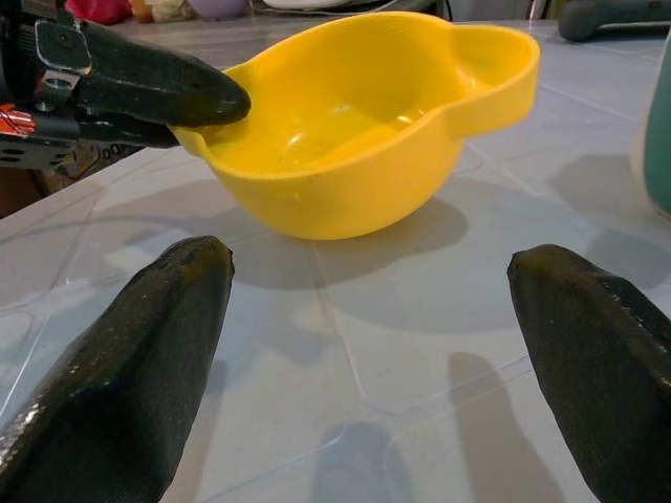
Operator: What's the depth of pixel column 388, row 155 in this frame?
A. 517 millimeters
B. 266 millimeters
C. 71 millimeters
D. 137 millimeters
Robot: D
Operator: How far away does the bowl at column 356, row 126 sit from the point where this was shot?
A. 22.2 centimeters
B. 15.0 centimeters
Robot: A
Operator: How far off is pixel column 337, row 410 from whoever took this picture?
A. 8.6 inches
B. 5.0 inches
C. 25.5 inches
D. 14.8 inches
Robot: B
